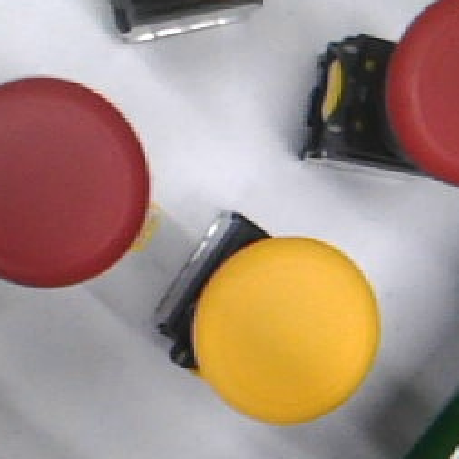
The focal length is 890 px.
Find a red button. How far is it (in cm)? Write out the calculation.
Location: (40, 164)
Opposite edges: (42, 78), (42, 285)
Size in pixels = 285 - 78 = 207 px
Physical size: about 3.8 cm
Distance from the camera = focal length * physical size / size in pixels = 890 * 3.8 / 207 = 16.3 cm
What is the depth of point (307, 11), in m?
0.242
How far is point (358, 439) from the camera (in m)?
0.268
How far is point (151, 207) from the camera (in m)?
0.239
